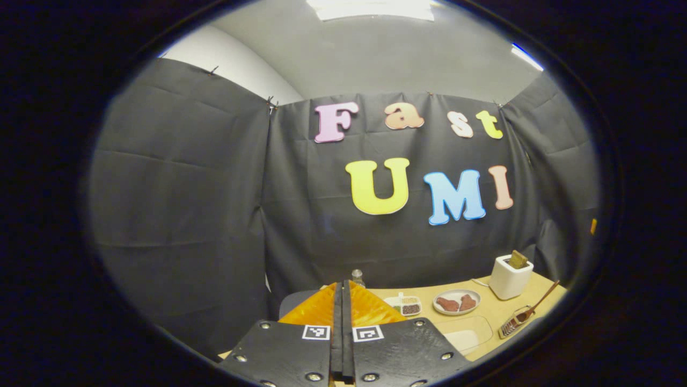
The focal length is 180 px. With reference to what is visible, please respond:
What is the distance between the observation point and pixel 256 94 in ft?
3.355

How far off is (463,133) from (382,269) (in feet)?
3.516

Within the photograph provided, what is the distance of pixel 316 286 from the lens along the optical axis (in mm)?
905

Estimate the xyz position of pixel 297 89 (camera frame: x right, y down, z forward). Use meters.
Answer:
(-0.852, -2.173, 2.515)

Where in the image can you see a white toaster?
(510, 276)

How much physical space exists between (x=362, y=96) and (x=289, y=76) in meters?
2.059

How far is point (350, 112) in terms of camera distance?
1070mm

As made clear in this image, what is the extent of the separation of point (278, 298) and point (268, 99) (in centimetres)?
181.2

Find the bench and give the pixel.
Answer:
(488, 317)

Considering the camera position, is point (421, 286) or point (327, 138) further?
point (327, 138)

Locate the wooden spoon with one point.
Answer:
(539,302)

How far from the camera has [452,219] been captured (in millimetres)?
782

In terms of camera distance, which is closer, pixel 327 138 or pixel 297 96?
pixel 327 138

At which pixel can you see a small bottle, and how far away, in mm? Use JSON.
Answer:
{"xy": [357, 276], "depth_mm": 608}

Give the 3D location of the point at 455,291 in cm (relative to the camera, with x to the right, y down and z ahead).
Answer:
(50.9, 50.3, 53.5)

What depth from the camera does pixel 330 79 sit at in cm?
222.3

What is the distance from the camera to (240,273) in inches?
28.64

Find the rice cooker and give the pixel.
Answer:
(292, 302)

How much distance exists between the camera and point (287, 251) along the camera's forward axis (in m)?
0.948

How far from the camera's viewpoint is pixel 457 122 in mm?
869

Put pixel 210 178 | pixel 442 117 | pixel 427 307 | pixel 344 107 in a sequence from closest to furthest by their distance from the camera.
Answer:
pixel 427 307 < pixel 210 178 < pixel 442 117 < pixel 344 107

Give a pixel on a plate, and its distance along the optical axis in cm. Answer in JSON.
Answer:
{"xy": [456, 302], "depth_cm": 44.8}

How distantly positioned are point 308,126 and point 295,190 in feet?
1.732
